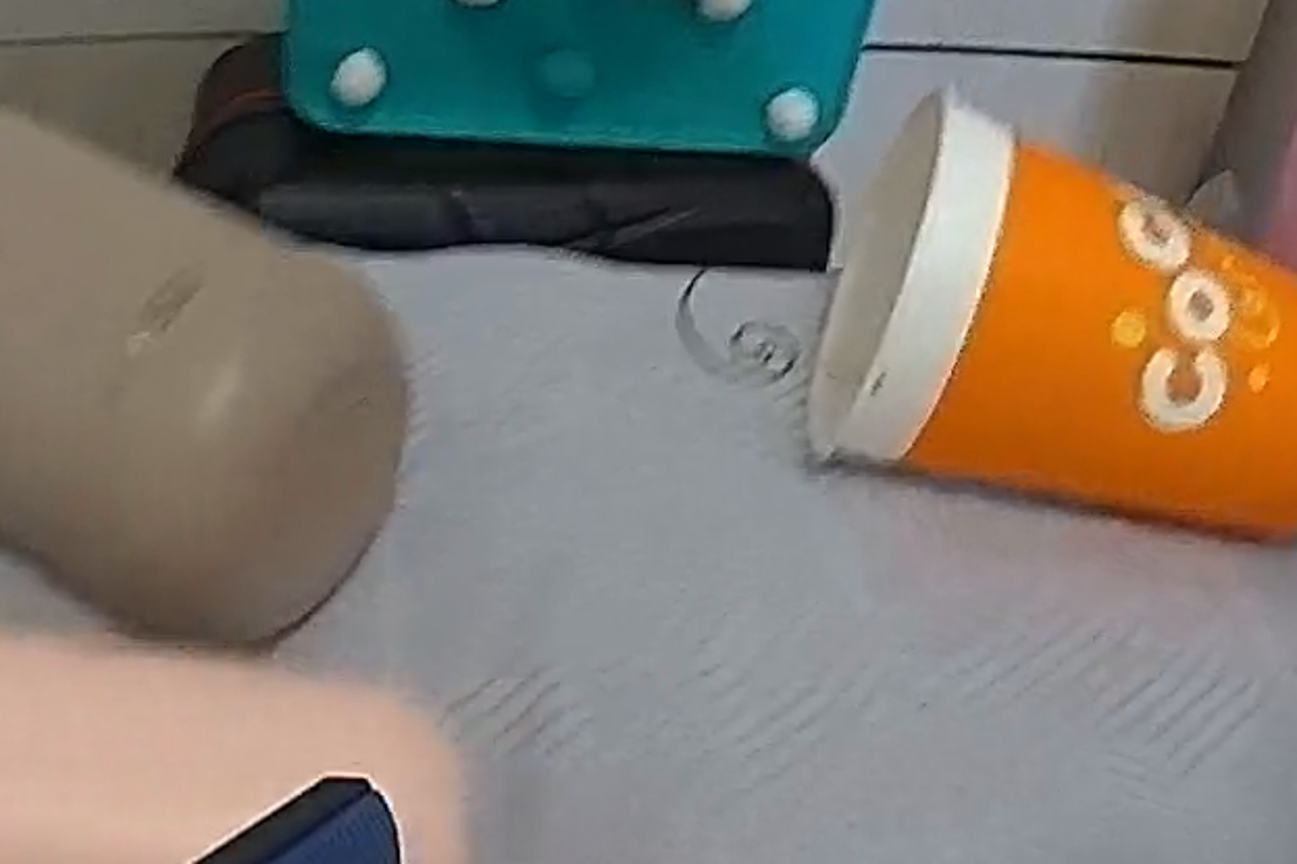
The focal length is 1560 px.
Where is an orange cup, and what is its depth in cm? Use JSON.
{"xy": [1123, 357], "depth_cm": 33.7}
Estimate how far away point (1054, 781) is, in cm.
30.5
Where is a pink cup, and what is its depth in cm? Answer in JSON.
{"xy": [92, 815], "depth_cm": 18.2}
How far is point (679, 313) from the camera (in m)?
0.40
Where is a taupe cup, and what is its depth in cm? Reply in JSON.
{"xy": [113, 377], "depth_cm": 23.4}
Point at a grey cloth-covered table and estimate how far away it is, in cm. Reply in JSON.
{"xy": [862, 773], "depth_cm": 29.4}
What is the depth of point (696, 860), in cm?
26.7
